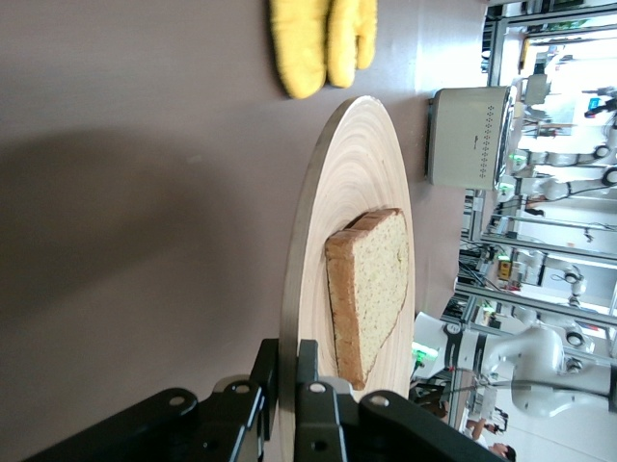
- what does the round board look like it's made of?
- light-coloured wood
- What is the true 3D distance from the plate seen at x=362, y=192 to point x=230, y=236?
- 181 millimetres.
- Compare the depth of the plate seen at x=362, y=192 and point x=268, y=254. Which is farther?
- Point x=268, y=254.
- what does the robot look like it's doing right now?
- it seems to be picking up or placing a slice of bread on a round board.
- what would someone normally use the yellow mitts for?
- handling hot things
